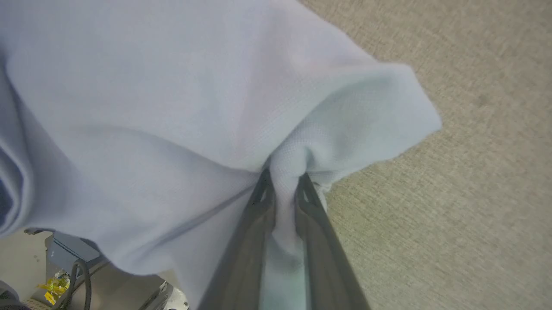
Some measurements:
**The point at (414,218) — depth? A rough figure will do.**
Roughly 104 mm from the viewpoint.

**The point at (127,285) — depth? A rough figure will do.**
Roughly 298 mm from the viewpoint.

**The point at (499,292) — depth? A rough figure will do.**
Roughly 104 mm from the viewpoint.

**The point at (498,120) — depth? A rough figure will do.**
Roughly 93 mm from the viewpoint.

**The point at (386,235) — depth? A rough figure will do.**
Roughly 107 mm from the viewpoint.

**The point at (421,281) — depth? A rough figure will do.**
Roughly 108 mm from the viewpoint.

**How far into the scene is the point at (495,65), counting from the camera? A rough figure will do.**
The camera is 91 mm from the point at (495,65).

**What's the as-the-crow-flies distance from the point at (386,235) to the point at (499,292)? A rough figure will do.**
About 69 mm, straight-line.

